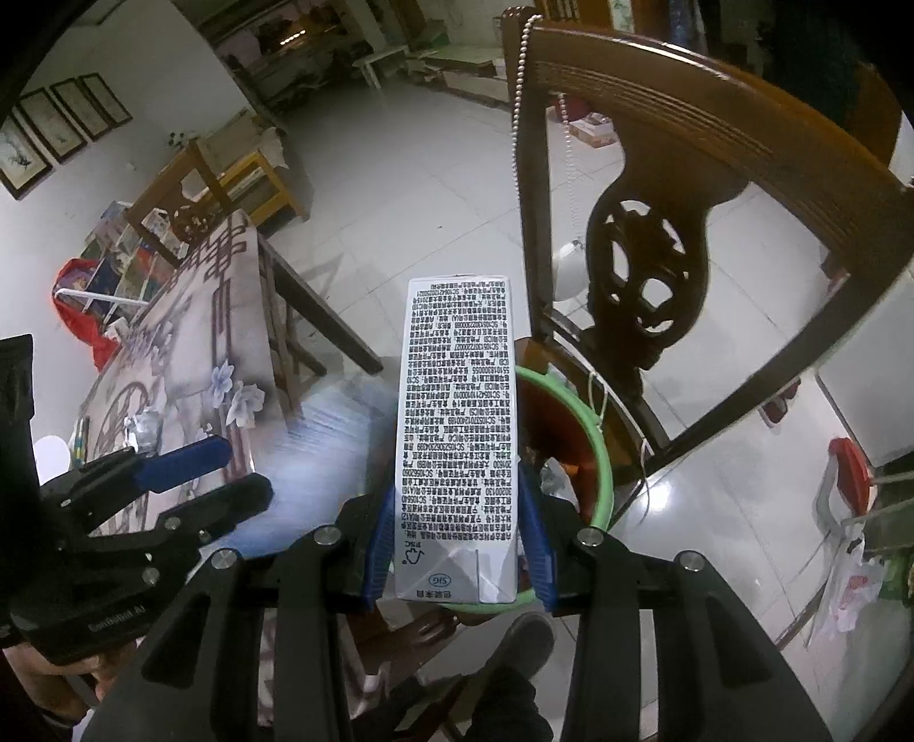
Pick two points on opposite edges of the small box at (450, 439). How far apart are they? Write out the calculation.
Physical size ≈ 3.6 cm
Edges: (397, 439), (516, 439)
Size in pixels = 516 - 397 = 119 px
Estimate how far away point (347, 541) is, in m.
0.07
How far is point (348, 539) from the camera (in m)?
0.08
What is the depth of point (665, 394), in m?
0.93
